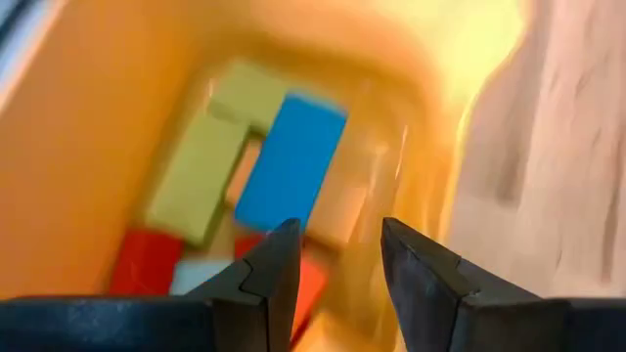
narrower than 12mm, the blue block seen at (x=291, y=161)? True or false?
false
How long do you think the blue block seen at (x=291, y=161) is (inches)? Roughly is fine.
Around 2in long.
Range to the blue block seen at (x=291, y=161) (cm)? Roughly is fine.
Estimated at 13cm.
